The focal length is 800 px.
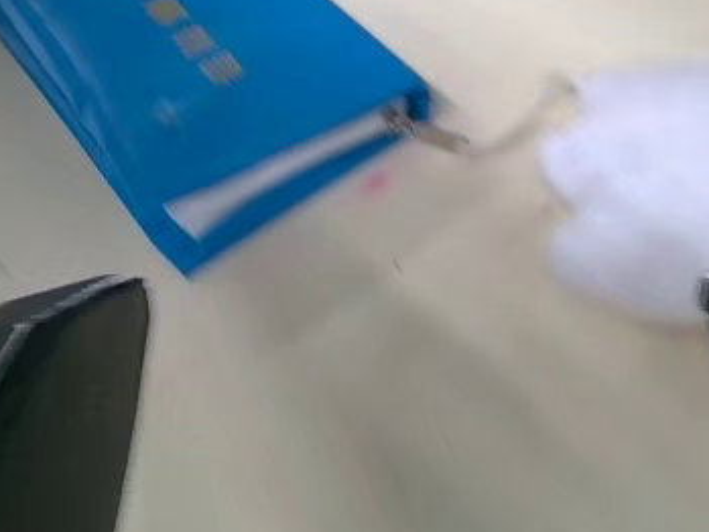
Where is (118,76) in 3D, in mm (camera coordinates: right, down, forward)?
(-64, -52, 214)

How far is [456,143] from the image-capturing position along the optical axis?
0.736 feet

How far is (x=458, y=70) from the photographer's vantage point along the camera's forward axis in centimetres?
24.0

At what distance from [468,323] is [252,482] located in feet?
0.203

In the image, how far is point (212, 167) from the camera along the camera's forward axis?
0.641 feet

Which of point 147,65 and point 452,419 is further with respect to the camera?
point 147,65

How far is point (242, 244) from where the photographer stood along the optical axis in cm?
20.9

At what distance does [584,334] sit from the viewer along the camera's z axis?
18.6 centimetres

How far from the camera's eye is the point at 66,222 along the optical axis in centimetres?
21.3

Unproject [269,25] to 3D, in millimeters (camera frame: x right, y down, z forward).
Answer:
(-24, -69, 225)

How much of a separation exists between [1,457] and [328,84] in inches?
6.47

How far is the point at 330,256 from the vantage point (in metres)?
0.206

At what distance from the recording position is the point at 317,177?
210 millimetres

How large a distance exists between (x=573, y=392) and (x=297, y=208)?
0.277 feet

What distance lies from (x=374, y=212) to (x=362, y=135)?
2.1 centimetres

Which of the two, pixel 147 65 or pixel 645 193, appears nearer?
pixel 645 193

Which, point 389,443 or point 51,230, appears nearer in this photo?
point 389,443
